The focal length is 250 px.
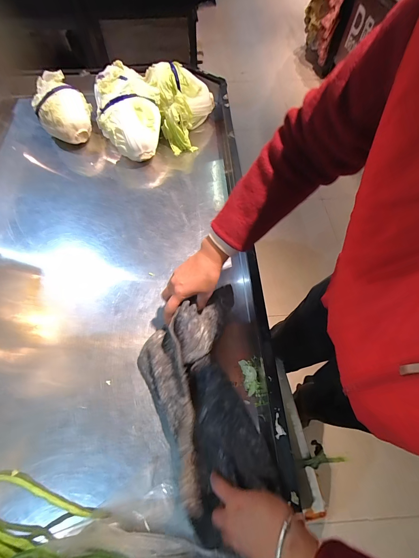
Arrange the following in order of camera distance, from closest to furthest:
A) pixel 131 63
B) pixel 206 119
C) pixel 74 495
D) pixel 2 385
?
1. pixel 74 495
2. pixel 2 385
3. pixel 206 119
4. pixel 131 63

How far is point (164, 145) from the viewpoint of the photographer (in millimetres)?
826

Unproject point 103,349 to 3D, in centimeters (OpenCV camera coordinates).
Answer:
(-20.5, 13.7, 49.3)

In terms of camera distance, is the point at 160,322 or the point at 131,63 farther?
the point at 131,63

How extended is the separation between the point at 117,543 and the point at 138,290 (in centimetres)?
39.1

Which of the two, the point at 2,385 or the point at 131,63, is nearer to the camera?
the point at 2,385

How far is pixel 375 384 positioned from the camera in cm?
20.5

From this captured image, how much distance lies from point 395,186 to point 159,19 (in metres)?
2.385

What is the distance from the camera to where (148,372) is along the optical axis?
1.461 feet

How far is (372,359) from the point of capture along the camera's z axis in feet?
0.681

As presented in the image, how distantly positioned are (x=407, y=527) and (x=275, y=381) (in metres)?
1.156

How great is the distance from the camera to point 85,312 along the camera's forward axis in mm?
529

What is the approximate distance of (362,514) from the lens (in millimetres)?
964

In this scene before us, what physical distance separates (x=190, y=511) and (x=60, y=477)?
0.211m

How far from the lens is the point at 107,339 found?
0.503 meters

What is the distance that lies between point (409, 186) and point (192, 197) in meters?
0.586

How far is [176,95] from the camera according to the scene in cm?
73.1

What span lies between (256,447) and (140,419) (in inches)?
7.72

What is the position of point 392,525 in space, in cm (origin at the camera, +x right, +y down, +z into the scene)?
(69.4, 93.5, 95.9)

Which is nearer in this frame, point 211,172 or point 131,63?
point 211,172

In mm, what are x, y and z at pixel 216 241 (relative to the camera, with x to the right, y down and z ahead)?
(11, -57, 382)

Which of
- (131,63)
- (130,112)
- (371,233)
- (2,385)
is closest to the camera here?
(371,233)

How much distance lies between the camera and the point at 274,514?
27.8cm
